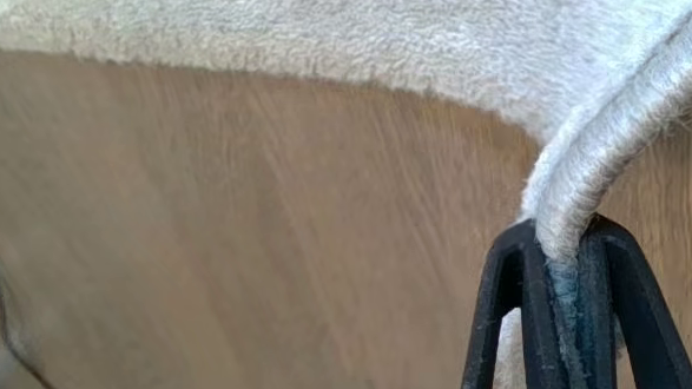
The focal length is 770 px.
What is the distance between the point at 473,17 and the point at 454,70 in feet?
0.110

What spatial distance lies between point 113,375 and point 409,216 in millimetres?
554

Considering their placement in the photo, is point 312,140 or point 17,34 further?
point 17,34

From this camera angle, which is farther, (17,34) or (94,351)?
(94,351)

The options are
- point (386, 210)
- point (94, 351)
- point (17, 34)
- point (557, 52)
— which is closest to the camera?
point (557, 52)

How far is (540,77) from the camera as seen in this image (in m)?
0.378

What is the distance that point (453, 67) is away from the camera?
0.406 meters

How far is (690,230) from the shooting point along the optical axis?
1.273 feet

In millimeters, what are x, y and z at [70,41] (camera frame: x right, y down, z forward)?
(-181, -100, 576)

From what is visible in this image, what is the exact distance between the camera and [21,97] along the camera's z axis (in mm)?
664

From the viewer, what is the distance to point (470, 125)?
0.431 m

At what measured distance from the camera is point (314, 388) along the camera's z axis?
0.716 metres

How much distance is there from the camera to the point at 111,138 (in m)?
0.633

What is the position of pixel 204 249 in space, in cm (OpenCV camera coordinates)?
(-11.4, 4.8, 66.6)

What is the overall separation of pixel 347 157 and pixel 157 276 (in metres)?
0.300

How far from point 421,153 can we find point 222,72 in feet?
0.467

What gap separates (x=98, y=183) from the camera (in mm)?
685

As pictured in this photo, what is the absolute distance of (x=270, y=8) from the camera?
45.5 centimetres

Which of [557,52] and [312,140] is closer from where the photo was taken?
[557,52]

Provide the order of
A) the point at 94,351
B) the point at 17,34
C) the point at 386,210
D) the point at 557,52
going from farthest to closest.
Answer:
the point at 94,351, the point at 17,34, the point at 386,210, the point at 557,52

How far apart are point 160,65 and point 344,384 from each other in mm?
307

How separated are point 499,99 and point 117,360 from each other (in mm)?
631

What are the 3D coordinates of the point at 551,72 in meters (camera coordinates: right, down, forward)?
(0.101, -0.060, 0.374)
